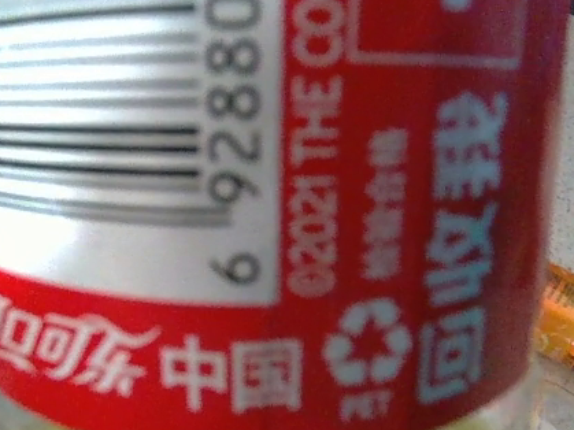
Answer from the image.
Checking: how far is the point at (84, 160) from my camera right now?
55 mm

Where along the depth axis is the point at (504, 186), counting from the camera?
66 mm

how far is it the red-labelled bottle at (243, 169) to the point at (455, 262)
27 mm

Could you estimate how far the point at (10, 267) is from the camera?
59 mm

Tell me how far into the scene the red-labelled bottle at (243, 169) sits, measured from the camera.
54 mm

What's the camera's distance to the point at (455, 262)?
63 mm

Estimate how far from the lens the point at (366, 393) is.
60 mm

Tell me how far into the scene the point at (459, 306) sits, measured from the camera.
64 mm

